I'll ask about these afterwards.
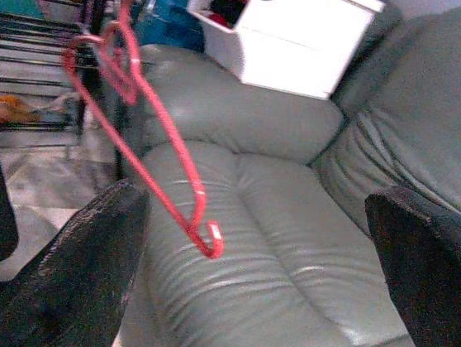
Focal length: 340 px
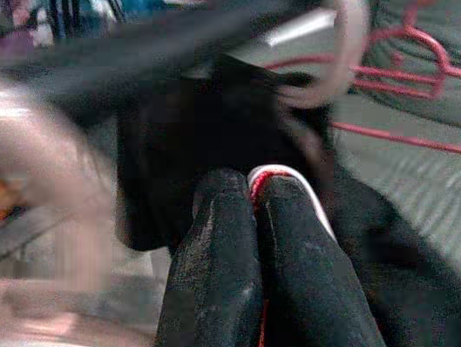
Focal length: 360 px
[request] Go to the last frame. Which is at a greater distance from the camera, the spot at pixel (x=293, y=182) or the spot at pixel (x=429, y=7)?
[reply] That's the spot at pixel (x=429, y=7).
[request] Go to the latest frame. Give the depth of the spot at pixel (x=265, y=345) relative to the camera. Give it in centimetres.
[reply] Depth: 6.2 cm.
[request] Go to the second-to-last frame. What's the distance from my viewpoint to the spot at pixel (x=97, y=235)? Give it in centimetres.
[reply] 7.1 cm from the camera.
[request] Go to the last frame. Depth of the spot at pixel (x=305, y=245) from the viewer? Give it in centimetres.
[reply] Looks like 6.3 cm.
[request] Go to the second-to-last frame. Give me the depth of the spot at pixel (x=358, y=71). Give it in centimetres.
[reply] 102.0 cm from the camera.
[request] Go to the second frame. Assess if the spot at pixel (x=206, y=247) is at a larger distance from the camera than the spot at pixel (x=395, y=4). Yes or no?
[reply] no
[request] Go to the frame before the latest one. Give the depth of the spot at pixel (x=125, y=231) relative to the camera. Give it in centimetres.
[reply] Looks like 8.3 cm.
